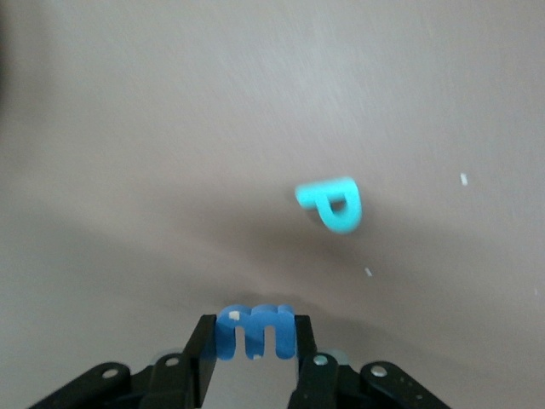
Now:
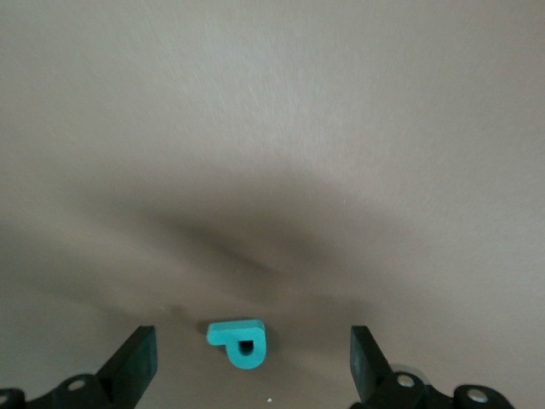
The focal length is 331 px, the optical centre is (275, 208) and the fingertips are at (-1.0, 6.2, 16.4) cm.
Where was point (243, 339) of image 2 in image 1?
[335, 195]
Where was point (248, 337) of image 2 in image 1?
[339, 193]
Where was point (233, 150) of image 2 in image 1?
out of view
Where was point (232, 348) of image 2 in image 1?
[324, 208]
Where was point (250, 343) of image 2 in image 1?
[343, 201]
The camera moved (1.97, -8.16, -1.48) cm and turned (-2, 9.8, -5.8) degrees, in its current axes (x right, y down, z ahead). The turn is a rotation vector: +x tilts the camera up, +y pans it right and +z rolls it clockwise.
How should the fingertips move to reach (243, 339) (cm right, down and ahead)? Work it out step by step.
Same point in image 1: (335, 195)
Lens distortion: small
Corrected for the turn = (335, 195) rotated by (2, -9.8, 5.8) degrees = (279, 187)
Parallax in y = 187 − 339 = -152 px
Pixels from centre = 187 − 208 = -21 px
Depth = (focal length × move down − pixels from centre × move ahead) / parallax = (331 × (-8.16) − (-21) × (-1.48)) / (-152) = (-2700.96 − 31.08) / (-152) = -2732.04 / (-152) = 18.0 cm
Right of the camera = (x − centre x) × depth / focal length = (243 − 275) × 18.0 / 331 = -1.7 cm
Down from the camera = (y − centre y) × depth / focal length = (339 − 208) × 18.0 / 331 = 7.1 cm
From the fingertips = (right, down, depth) − fingertips = (-1.7, 7.1, 18.0) − (-1.0, 6.2, 16.4) = (-0.7, 0.9, 1.6) cm
Between the fingers? maybe
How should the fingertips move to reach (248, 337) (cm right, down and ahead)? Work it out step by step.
Same point in image 1: (339, 193)
Lens distortion: small
Corrected for the turn = (339, 193) rotated by (2, -9.8, 5.8) degrees = (284, 185)
Parallax in y = 185 − 337 = -152 px
Pixels from centre = 185 − 208 = -23 px
Depth = (focal length × move down − pixels from centre × move ahead) / parallax = (331 × (-8.16) − (-23) × (-1.48)) / (-152) = (-2700.96 − 34.04) / (-152) = -2735 / (-152) = 18.0 cm
Right of the camera = (x − centre x) × depth / focal length = (248 − 275) × 18.0 / 331 = -1.5 cm
Down from the camera = (y − centre y) × depth / focal length = (337 − 208) × 18.0 / 331 = 7.0 cm
From the fingertips = (right, down, depth) − fingertips = (-1.5, 7.0, 18.0) − (-1.0, 6.2, 16.4) = (-0.5, 0.8, 1.6) cm
Between the fingers? maybe
